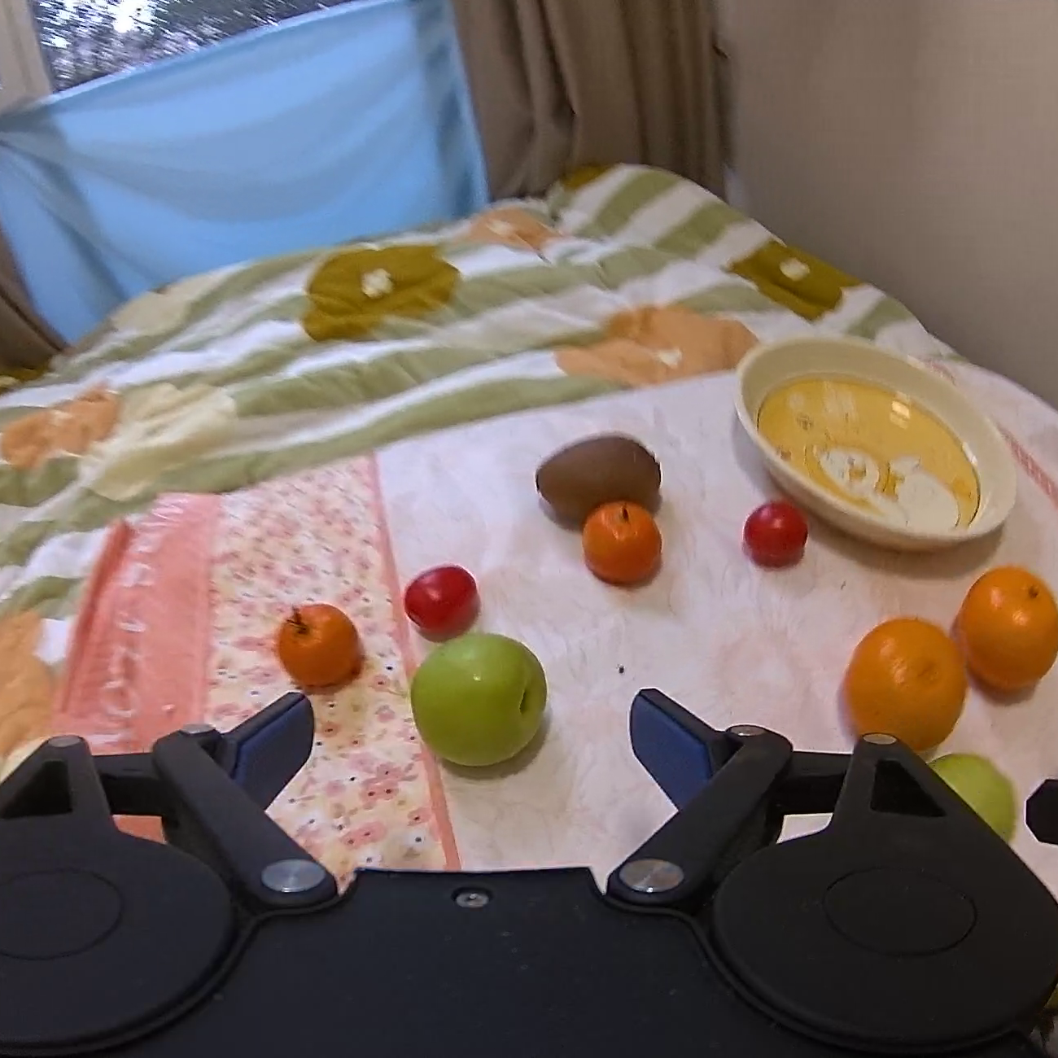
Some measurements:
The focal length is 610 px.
**If the robot was trying to centre the yellow bowl at (859,431), did its aim overshoot to the left?**
yes

**To tow the yellow bowl at (859,431) closer to the centre of the photo, which side of it should the rope be tied to, left or right?**
left

